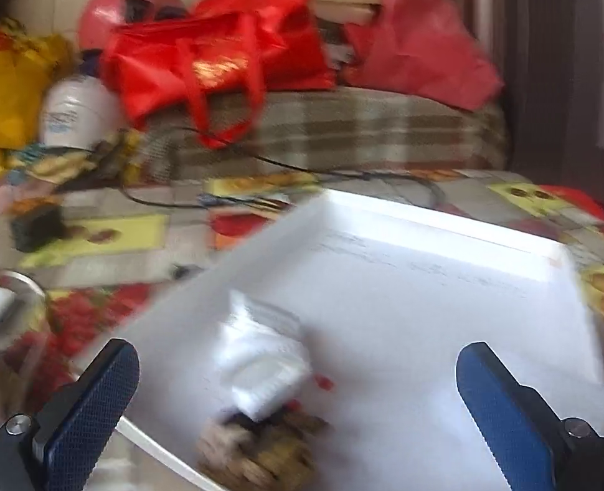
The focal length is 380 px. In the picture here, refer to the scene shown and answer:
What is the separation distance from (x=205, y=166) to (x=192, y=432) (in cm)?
54.7

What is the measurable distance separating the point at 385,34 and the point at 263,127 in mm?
292

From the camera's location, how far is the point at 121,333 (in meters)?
0.19

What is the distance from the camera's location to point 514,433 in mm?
70

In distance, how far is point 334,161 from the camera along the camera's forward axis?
69.6 centimetres

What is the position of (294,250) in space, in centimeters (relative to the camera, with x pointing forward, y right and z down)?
(34.9, -0.7, 0.4)

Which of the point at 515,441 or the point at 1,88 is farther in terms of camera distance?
the point at 1,88

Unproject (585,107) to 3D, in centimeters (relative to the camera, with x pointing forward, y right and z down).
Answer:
(66.8, 66.4, -31.9)

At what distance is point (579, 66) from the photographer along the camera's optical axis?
655mm

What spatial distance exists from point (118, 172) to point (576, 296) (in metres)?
0.73

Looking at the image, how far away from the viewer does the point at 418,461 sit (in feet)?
0.52

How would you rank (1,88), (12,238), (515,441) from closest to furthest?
(515,441) → (12,238) → (1,88)

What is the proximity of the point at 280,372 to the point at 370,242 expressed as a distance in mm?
225

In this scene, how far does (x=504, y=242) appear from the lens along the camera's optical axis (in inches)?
12.42

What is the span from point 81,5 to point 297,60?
628 mm

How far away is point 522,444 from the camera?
0.07 metres

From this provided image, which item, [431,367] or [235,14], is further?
[235,14]

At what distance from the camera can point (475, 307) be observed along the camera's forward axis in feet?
0.90

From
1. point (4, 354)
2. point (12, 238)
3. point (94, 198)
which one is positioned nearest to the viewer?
point (4, 354)

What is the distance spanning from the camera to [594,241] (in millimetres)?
386

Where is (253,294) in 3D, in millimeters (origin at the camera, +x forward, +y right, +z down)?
(285, -36, 37)

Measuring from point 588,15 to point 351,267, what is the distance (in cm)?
86.7

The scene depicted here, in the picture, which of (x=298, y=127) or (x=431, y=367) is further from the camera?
(x=298, y=127)
